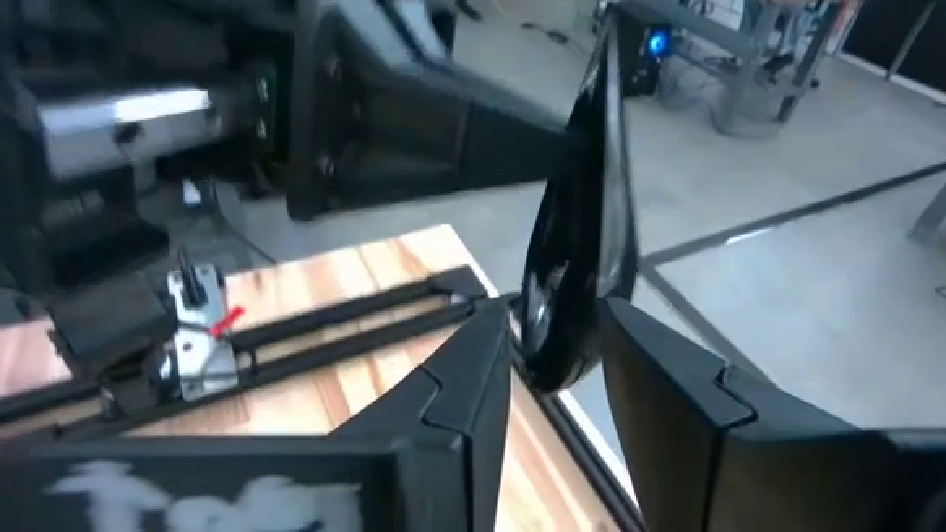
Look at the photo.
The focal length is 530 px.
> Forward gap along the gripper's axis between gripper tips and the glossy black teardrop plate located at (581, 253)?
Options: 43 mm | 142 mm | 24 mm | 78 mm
24 mm
